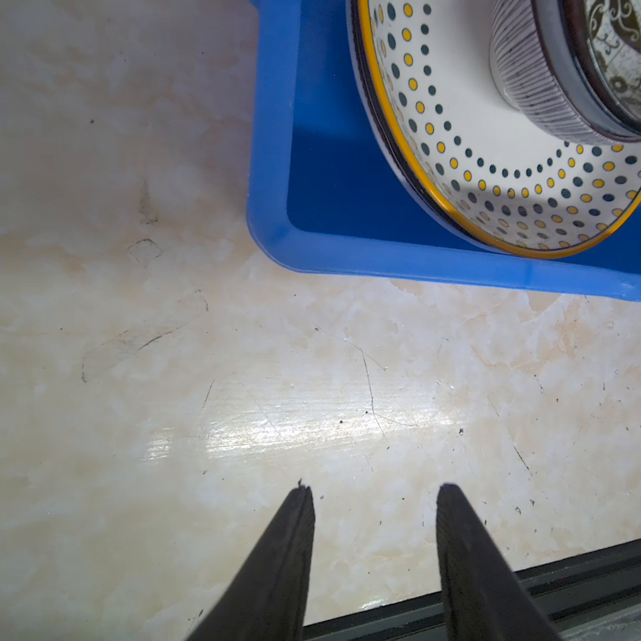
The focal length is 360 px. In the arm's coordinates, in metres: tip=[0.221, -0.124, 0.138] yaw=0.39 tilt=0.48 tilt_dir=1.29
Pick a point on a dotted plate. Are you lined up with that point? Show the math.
Dotted plate: pixel (538, 194)
Where the gripper would land: (298, 375)
Offset right in the image ≈ 0.139 m
Offset up in the image ≈ 0.102 m
Image right, in the arm's axes = (cos(yaw), sin(yaw)) = (cos(0.39), sin(0.39)) = (0.925, 0.380)
Image up, in the arm's axes = (-sin(yaw), cos(yaw)) = (-0.380, 0.925)
Move = offset right × image right + offset up × image up = 0.139 × (0.925, 0.380) + 0.102 × (-0.380, 0.925) = (0.090, 0.147) m
Target = tip + move = (0.221, -0.124) + (0.090, 0.147) = (0.311, 0.023) m
Distance to move = √(0.090² + 0.147²) = 0.172 m
Lined up (within 0.02 m)? 0.172 ≥ 0.02, so no
